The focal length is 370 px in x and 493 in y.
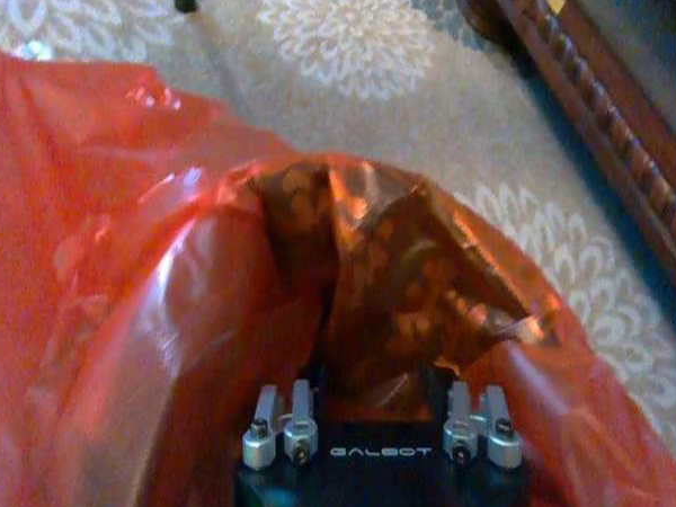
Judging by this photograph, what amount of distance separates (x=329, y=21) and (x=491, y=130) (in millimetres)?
325

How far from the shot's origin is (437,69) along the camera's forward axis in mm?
686

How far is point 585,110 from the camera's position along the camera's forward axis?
55.6 centimetres

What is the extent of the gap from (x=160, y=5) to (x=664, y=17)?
2.297 feet

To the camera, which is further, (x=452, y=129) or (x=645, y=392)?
(x=452, y=129)

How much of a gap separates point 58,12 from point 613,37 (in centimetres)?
77.6

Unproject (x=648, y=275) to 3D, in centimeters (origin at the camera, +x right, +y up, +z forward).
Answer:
(50.6, -2.7, 57.8)

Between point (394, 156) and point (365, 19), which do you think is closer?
point (394, 156)

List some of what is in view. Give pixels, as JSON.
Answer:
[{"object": "garbage bag", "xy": [188, 319]}]

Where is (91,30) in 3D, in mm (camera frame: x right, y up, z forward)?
(-334, 227, 507)

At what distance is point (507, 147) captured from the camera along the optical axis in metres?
0.636

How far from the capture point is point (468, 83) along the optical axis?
686 millimetres

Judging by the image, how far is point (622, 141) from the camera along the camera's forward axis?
1.686 feet

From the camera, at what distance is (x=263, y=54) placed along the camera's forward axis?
22.88 inches

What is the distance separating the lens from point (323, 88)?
591 mm

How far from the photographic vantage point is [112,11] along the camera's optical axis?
531mm

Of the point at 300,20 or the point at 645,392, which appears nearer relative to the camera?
the point at 645,392

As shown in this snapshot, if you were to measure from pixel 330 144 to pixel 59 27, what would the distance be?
1.235 feet
